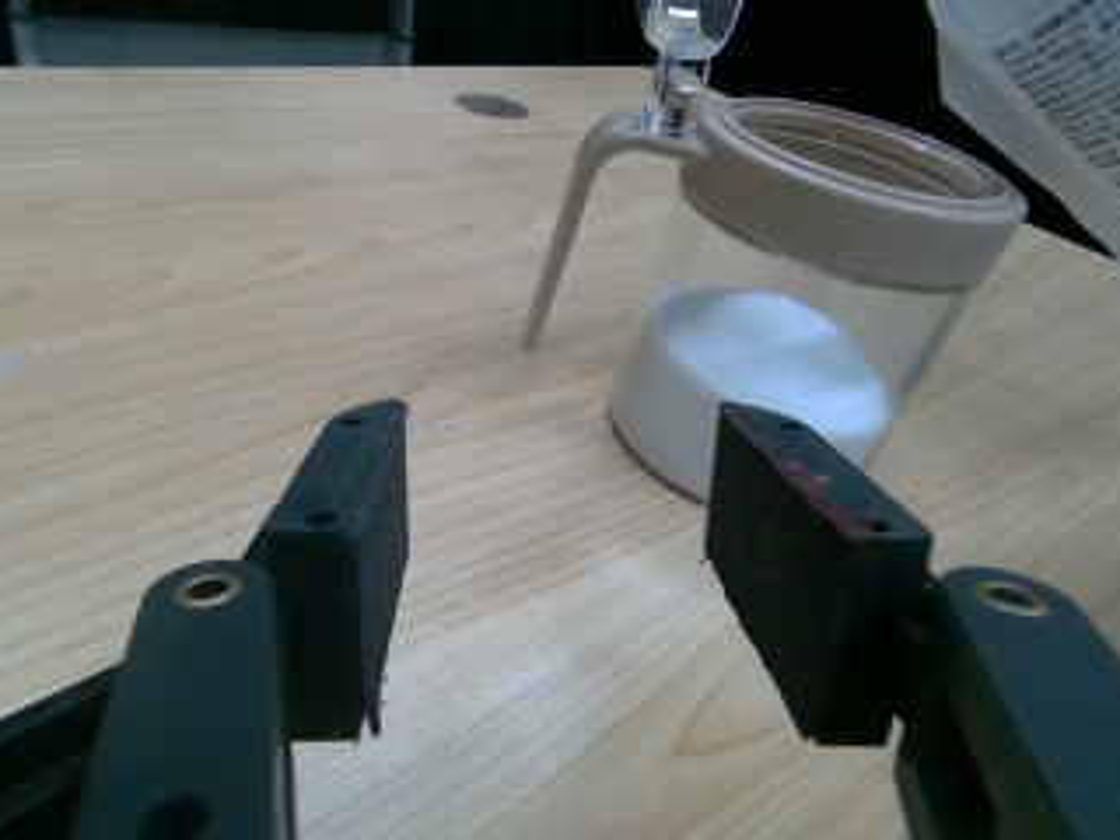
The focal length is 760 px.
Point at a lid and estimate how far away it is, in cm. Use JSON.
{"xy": [845, 194], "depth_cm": 15.7}
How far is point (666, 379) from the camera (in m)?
0.207
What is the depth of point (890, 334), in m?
0.178
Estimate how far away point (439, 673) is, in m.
0.158
